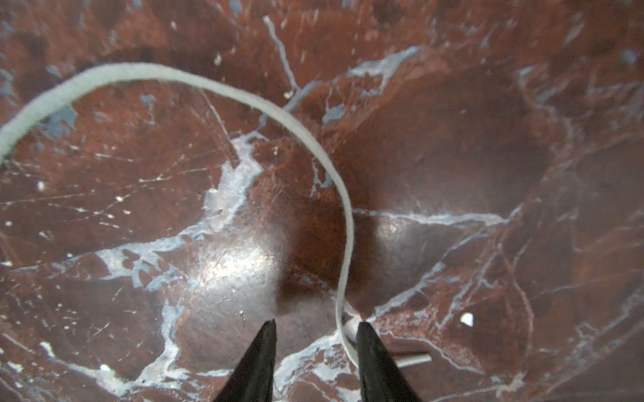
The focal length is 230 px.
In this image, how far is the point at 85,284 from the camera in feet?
0.338

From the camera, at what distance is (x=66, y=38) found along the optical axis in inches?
2.76

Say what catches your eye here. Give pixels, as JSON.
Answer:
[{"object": "lace", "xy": [343, 334]}]

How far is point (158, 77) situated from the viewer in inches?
2.87

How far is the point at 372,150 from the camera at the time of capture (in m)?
0.078

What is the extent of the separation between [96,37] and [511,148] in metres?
0.137

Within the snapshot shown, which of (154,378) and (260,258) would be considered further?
(154,378)

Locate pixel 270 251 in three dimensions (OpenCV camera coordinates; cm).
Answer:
(-1.8, 1.9, 9.4)

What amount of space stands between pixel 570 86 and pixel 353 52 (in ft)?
0.222

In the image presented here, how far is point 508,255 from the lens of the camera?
0.296ft

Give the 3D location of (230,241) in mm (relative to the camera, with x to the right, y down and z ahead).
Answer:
(-34, 15, 93)

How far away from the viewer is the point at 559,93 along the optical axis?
0.231 feet

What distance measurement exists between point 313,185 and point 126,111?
68 millimetres

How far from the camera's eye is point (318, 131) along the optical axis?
0.252 feet

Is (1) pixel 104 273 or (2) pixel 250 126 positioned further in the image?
(1) pixel 104 273

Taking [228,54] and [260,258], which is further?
[260,258]

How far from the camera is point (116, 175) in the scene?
8.5 centimetres
